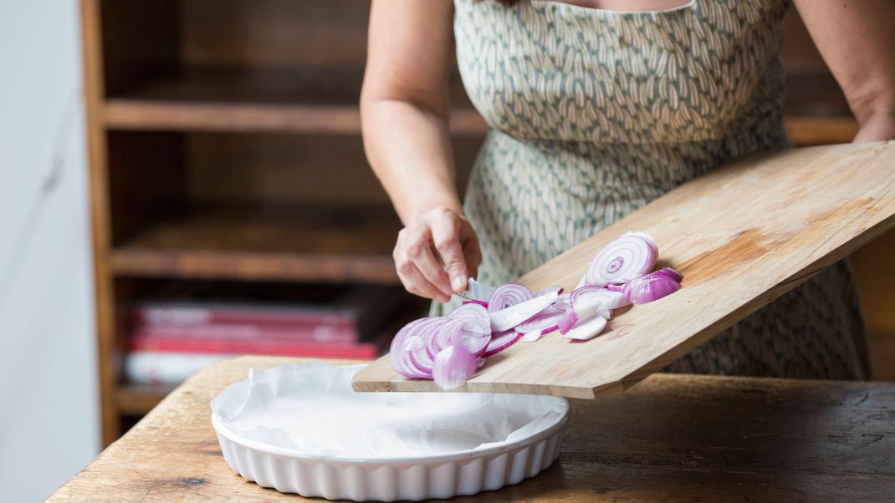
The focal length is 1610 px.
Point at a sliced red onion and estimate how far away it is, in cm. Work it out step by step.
Location: (622, 261)
Endpoints: (585, 279), (654, 245)
Span in pixels = √((654 − 585)² + (279 − 245)²) = 77 px
True span ≈ 5.8 cm
Distance = focal length × true span / span in pixels = 1610 × 5.8 / 77 = 121.3 cm
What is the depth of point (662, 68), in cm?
134.8
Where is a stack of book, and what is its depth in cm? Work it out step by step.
Location: (251, 332)
Endpoints: (130, 343), (393, 311)
Span in pixels = √((393 − 130)² + (343 − 311)²) = 265 px
True span ≈ 32.2 cm
Distance = focal length × true span / span in pixels = 1610 × 32.2 / 265 = 195.6 cm
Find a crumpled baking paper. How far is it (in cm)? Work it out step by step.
Location: (372, 417)
Endpoints: (212, 407), (554, 423)
Span in pixels = √((554 − 212)² + (423 − 407)²) = 342 px
True span ≈ 25.1 cm
Distance = focal length × true span / span in pixels = 1610 × 25.1 / 342 = 118.2 cm
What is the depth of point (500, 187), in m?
1.48
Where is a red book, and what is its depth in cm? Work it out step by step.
Location: (256, 348)
Endpoints: (130, 344), (378, 351)
Span in pixels = √((378 − 130)² + (351 − 344)²) = 248 px
True span ≈ 29.8 cm
Distance = focal length × true span / span in pixels = 1610 × 29.8 / 248 = 193.5 cm
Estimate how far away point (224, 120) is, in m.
1.87
